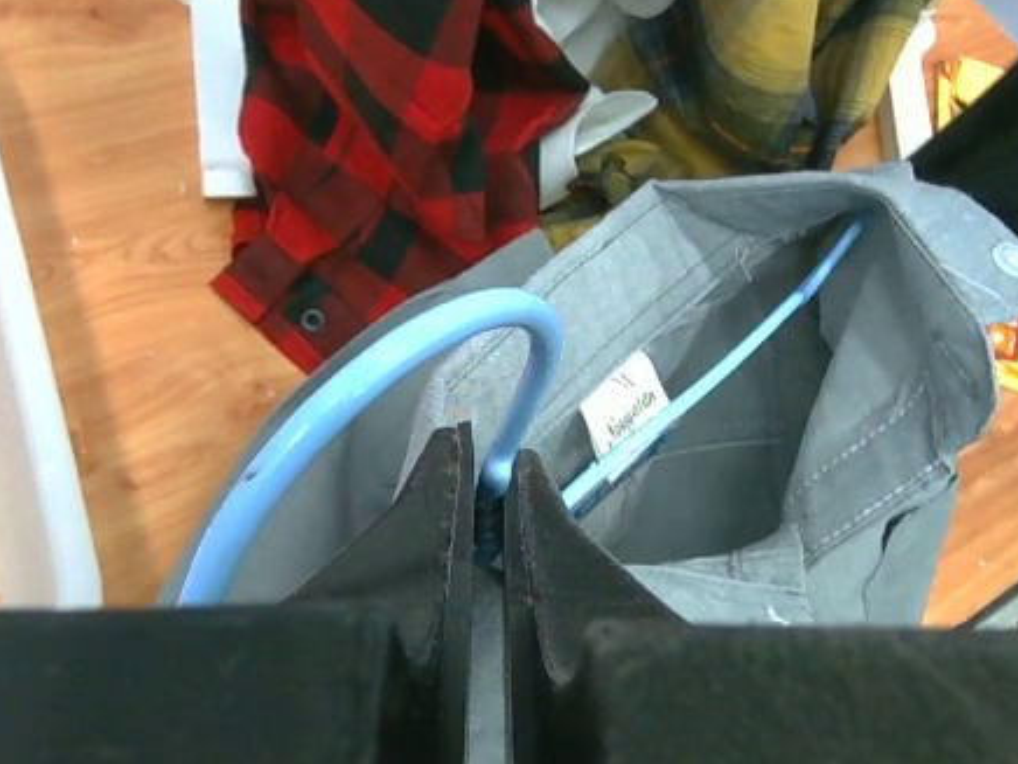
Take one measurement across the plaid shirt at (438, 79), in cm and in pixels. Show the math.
Physical size: about 19.1 cm
Opposite edges: (248, 60), (582, 94)
Size in the image = sqrt((582 - 248)^2 + (94 - 60)^2) = 336 px
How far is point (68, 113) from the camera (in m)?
0.517
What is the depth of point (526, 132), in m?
0.477
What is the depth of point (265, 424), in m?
0.457
